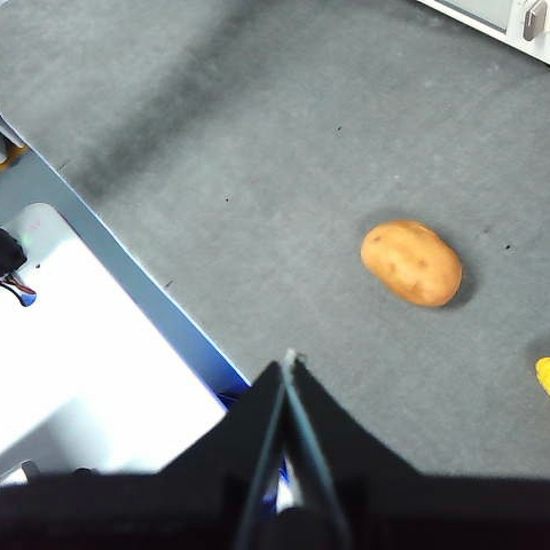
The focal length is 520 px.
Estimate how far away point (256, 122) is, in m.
0.583
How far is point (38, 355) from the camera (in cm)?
52.2
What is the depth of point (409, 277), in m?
0.427
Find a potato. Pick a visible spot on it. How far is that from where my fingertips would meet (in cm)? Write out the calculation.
Where the fingertips would meet: pixel (287, 373), depth ≈ 13.4 cm
Potato: pixel (410, 264), depth ≈ 42.6 cm
Ahead = object depth - fingertip depth = 42.6 - 13.4 = 29.2 cm
Right of the fingertips ≈ 10.2 cm
Down from the fingertips ≈ -3.4 cm
Distance = √(ahead² + right² + down²) = √(29.2² + 10.2² + (-3.4)²) = 31.1 cm
